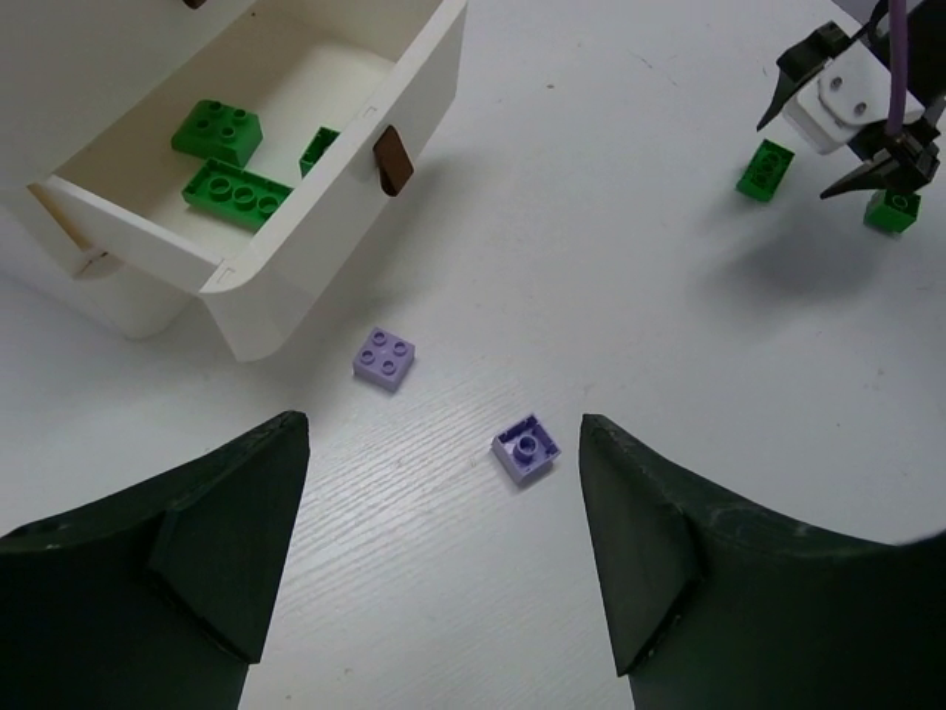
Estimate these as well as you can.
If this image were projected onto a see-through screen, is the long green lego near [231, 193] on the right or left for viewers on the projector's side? left
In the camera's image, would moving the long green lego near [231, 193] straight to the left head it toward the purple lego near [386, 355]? no
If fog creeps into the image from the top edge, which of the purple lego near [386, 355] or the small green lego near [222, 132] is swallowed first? the small green lego
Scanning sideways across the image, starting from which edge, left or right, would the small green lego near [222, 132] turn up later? right
